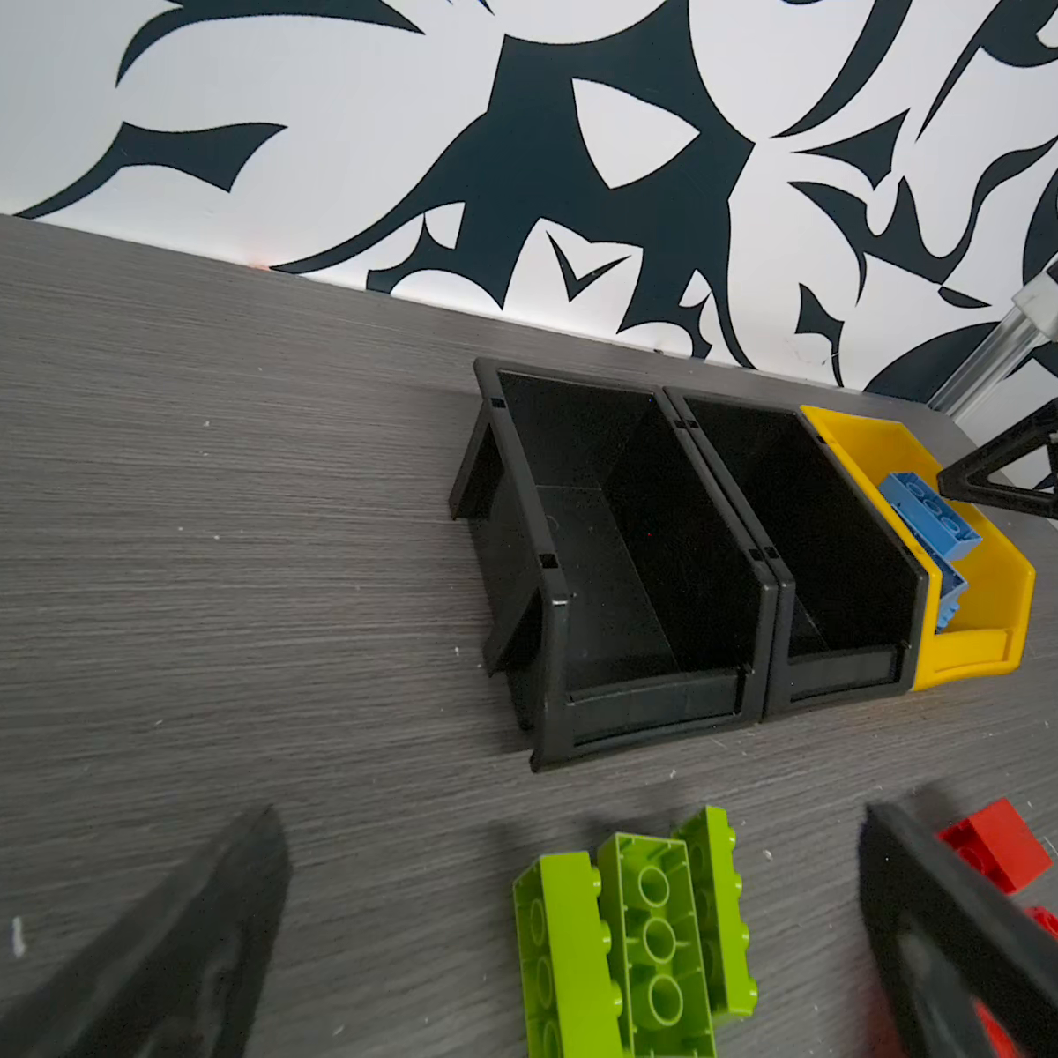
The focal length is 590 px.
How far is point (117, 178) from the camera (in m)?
0.403
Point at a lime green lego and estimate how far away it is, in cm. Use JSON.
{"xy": [570, 989], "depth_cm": 18.3}
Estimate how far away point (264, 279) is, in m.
0.424
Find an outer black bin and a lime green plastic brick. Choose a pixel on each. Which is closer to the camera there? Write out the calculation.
Outer black bin: at (629, 578), depth ~ 35.8 cm
Lime green plastic brick: at (646, 901), depth ~ 21.7 cm
Comparison: 21.7 < 35.8
Answer: lime green plastic brick
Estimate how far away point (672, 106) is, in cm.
48.8
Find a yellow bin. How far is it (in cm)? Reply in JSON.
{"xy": [981, 644], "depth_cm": 38.2}
